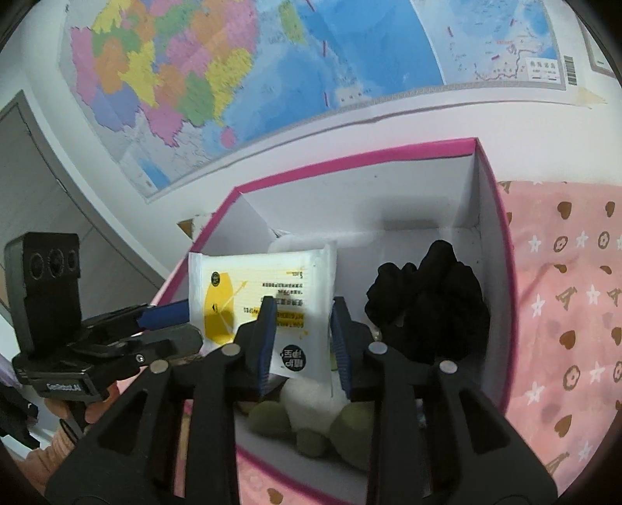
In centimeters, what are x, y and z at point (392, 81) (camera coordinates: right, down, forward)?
(7.5, -13.7, 15.6)

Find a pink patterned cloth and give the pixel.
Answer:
[563, 312]

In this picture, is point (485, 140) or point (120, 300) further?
point (120, 300)

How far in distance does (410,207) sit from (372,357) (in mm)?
180

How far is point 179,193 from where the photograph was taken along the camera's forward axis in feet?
1.489

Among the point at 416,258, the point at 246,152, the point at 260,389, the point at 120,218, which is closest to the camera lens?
the point at 260,389

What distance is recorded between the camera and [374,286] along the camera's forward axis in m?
0.189

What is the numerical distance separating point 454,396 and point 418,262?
0.191 meters

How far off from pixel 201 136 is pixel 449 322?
366 millimetres

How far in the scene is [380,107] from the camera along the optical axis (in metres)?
0.181

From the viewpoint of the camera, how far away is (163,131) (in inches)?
12.63

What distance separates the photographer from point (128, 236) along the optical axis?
1031 mm

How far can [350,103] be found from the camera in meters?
0.190

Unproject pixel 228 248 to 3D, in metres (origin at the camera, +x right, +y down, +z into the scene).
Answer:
(-0.096, 0.004, 0.301)

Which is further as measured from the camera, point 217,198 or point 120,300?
point 120,300

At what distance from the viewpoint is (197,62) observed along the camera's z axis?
201 mm

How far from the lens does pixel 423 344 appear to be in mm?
140

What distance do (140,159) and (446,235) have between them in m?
0.574
